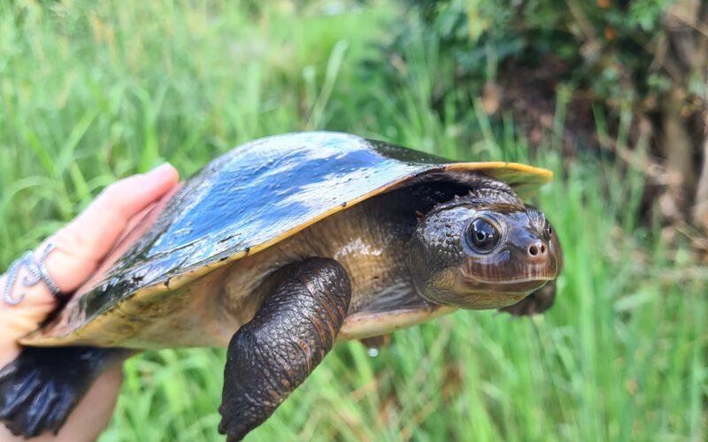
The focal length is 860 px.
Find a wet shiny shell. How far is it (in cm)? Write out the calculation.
Position in the image: (257, 210)
Edge pixels: (26, 341), (547, 171)
Span in pixels = sqrt((547 - 26)**2 + (341 - 171)**2) = 548 px
Actual span ~ 21.0 cm
Depth = focal length * actual span / span in pixels = 860 * 21.0 / 548 = 33.0 cm
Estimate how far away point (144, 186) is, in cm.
43.6
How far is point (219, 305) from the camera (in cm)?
34.8
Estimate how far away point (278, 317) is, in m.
0.300
